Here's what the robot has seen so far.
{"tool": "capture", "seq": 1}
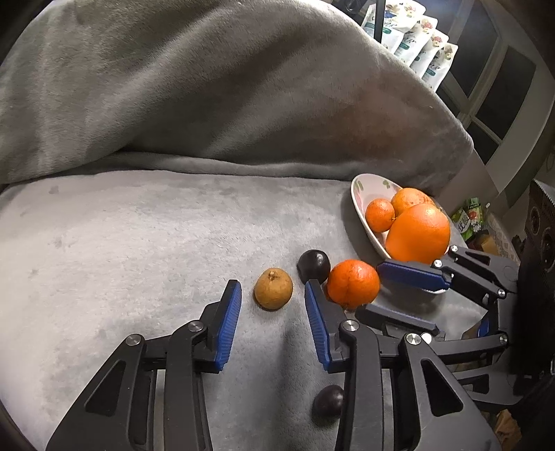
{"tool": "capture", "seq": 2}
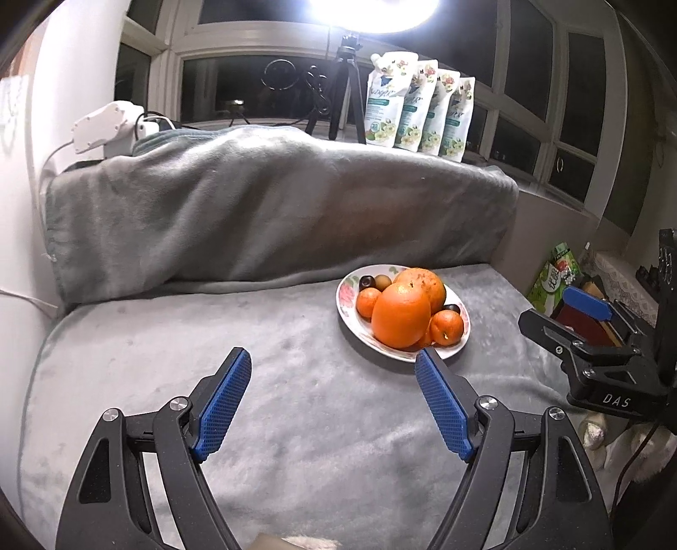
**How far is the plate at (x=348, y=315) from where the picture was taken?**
30 cm.

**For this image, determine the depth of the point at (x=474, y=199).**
39 cm.

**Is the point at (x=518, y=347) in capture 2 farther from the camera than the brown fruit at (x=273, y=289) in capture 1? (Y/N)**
Y.

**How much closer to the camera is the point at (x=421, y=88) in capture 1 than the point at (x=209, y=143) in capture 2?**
7 cm.

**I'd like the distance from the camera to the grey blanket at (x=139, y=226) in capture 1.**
14 cm.

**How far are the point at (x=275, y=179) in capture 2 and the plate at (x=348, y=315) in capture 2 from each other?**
18 cm.

